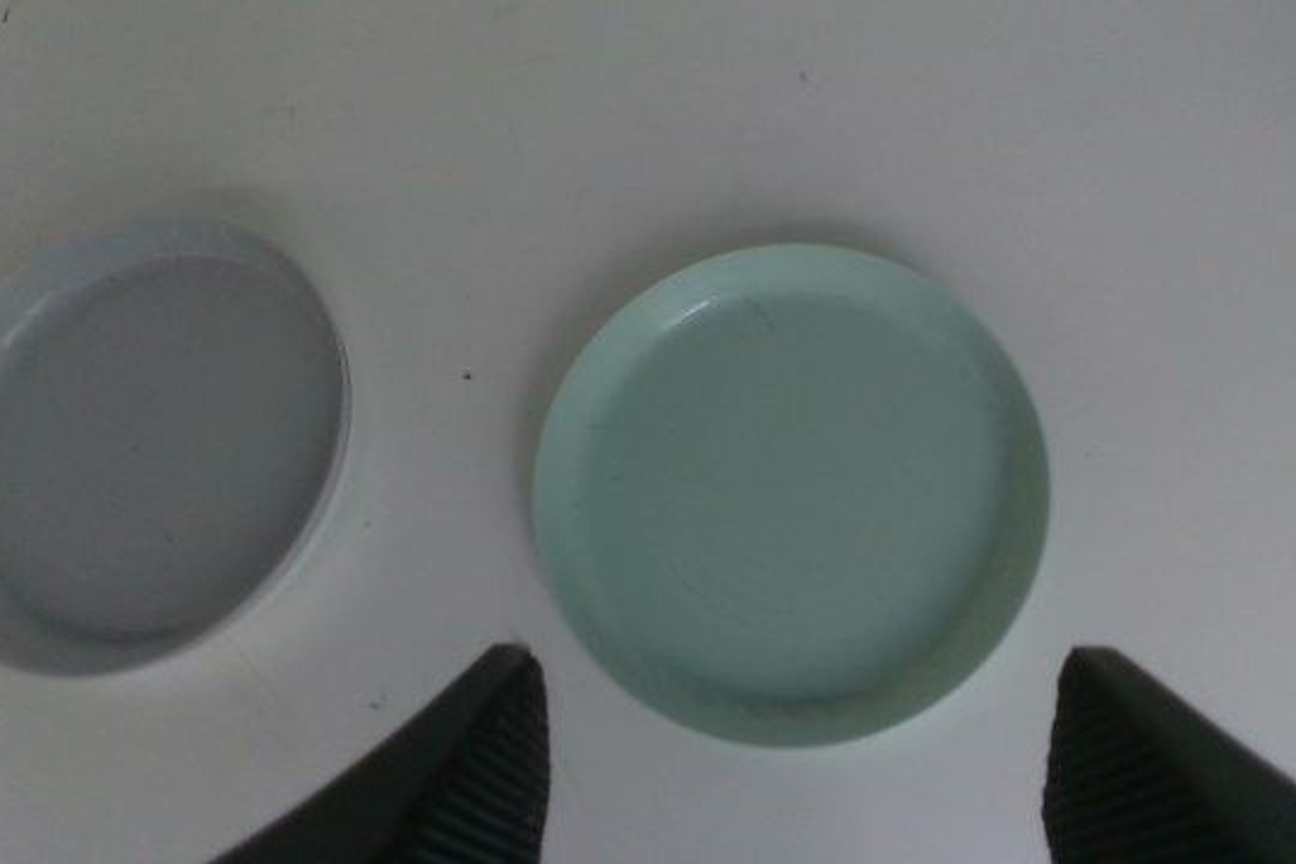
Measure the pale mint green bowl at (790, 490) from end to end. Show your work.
True size ≈ 17.9 cm
Edge pixels: (562, 610), (1019, 381)
Apparent size = √((1019 - 562)² + (610 - 381)²) = 511 px
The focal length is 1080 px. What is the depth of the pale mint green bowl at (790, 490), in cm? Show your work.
Distance from the camera = focal length · true size / apparent size = 1080 · 17.9 / 511 = 37.8 cm
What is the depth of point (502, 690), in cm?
10.2
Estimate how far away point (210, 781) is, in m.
0.393
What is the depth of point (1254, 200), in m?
0.411
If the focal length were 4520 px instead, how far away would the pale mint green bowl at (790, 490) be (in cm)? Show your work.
Distance from the camera = focal length · true size / apparent size = 4520 · 17.9 / 511 = 158.3 cm
